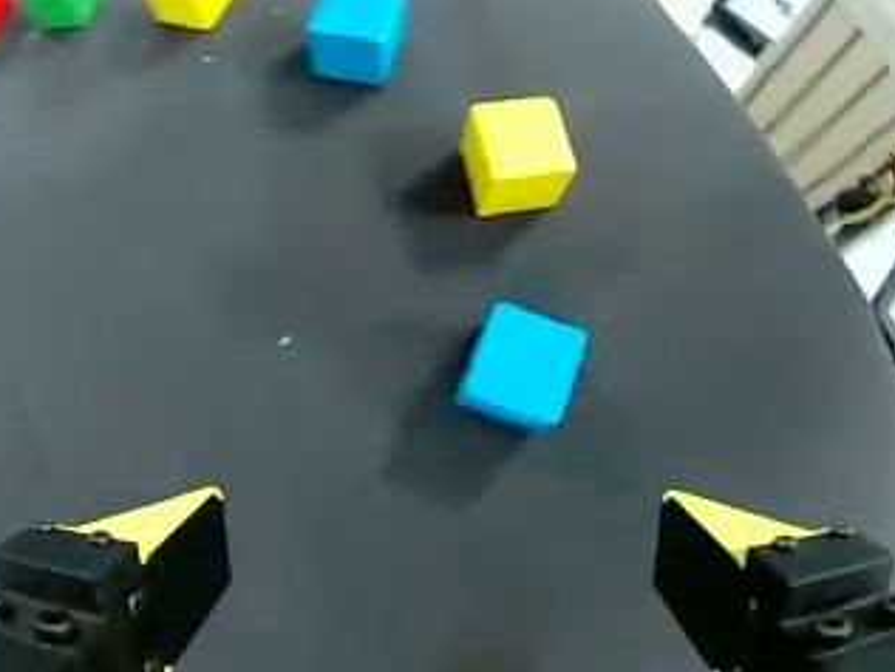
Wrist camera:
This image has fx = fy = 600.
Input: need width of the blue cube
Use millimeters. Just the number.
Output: 32
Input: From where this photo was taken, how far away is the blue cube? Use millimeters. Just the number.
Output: 173
